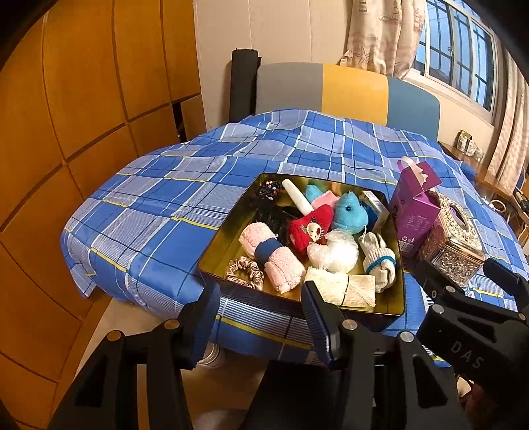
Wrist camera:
> how far away is the red fuzzy sock at 305,230 from the gold tray at 224,247
Tell me briefly.
My estimate is 13.3 centimeters.
> Check whether the red fuzzy sock measures more than 9 centimeters from side to side.
No.
